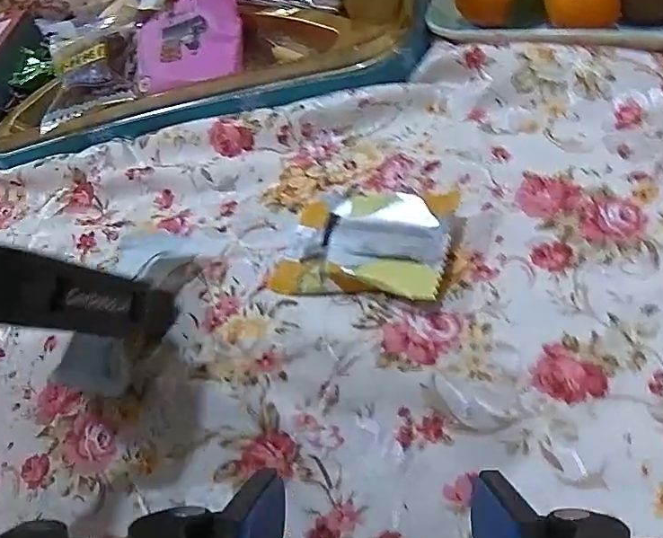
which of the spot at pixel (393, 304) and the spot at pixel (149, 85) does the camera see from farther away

spot at pixel (149, 85)

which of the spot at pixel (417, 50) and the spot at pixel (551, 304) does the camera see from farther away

spot at pixel (417, 50)

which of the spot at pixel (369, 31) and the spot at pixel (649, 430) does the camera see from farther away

spot at pixel (369, 31)

